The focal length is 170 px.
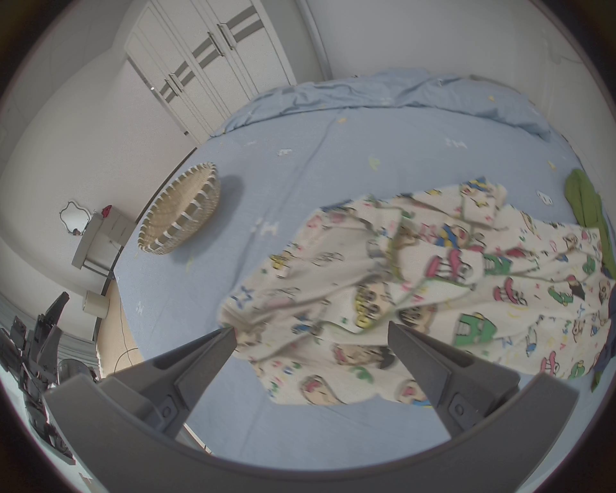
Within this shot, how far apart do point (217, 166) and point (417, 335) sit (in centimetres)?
68.9

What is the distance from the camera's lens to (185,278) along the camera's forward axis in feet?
0.963

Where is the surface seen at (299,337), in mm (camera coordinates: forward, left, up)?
(167, 8, -97)

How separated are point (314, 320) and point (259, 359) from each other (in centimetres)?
7.7

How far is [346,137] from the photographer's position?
0.354m

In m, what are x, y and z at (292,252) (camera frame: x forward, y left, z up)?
(0.241, 0.022, -0.007)

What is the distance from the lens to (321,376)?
5.17 inches

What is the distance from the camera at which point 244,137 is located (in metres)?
0.598

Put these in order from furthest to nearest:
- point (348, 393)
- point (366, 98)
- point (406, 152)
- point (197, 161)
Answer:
point (197, 161) > point (366, 98) > point (406, 152) > point (348, 393)

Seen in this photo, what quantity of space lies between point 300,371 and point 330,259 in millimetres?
127

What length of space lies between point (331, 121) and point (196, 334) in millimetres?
609

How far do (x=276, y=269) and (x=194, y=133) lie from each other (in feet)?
7.515

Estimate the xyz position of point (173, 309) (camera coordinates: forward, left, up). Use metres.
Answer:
(0.264, 0.266, -0.124)

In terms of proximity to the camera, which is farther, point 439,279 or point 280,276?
point 280,276

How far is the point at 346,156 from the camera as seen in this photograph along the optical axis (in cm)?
31.4

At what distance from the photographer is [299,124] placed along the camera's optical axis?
1.576ft

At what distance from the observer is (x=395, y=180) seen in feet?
0.811

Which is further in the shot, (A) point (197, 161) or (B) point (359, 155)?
(A) point (197, 161)

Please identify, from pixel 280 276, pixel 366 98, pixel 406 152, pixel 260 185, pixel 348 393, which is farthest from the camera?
pixel 366 98

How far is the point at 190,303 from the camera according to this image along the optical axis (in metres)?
0.258

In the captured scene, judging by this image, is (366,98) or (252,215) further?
(366,98)

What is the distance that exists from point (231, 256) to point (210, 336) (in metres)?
0.226

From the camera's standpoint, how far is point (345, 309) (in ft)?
0.521
